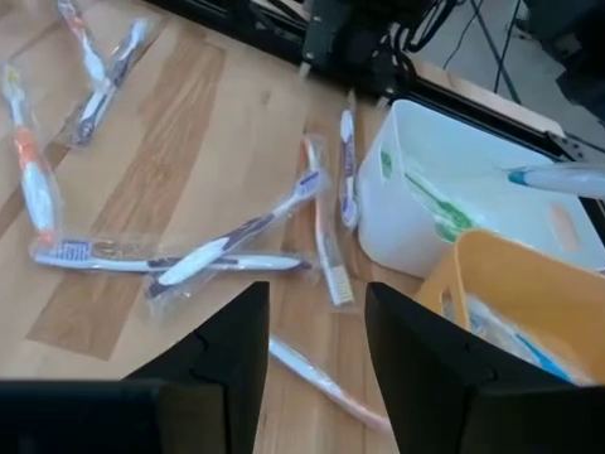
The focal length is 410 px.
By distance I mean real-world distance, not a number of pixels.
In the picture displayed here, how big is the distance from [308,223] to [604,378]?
28.0 centimetres

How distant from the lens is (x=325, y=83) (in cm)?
50.2

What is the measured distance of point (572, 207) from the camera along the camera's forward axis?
393mm

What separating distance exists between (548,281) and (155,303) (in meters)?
0.296

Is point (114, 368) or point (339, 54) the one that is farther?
point (339, 54)

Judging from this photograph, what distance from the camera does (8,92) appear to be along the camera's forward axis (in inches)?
12.05

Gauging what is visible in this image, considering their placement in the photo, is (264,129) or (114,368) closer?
(114,368)

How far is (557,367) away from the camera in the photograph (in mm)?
284

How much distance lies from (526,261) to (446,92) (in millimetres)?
340

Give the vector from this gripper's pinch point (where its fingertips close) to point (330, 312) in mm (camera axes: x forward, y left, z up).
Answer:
(197, -16, -45)

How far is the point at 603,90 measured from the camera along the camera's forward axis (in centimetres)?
19.0

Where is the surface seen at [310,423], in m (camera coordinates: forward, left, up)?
(0.251, -0.005, -0.121)

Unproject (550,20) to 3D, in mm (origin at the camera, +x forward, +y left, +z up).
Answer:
(160, -94, 79)

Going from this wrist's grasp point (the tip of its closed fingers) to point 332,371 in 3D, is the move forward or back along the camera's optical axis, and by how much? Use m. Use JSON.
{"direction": "forward", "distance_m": 0.168}

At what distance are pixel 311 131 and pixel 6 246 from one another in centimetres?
29.4

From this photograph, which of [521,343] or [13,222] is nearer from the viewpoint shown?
[13,222]

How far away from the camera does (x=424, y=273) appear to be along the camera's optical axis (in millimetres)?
350

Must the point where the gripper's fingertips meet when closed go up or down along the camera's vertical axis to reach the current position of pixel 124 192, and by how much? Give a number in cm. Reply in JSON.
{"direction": "up", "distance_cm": 4.5}

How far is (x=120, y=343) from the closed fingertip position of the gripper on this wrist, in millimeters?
174

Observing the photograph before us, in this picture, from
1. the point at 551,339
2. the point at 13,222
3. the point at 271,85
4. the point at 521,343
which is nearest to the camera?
the point at 13,222

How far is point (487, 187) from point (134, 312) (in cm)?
36.8

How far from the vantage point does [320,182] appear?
38.1 centimetres

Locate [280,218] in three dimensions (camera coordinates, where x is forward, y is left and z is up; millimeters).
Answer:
(342, 19, 7)

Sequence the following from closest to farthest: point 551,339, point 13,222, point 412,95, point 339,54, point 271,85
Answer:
point 13,222, point 551,339, point 271,85, point 339,54, point 412,95

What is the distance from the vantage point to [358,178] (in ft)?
1.307

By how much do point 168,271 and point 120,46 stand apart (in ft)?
0.867

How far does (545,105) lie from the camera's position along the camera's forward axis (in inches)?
130.87
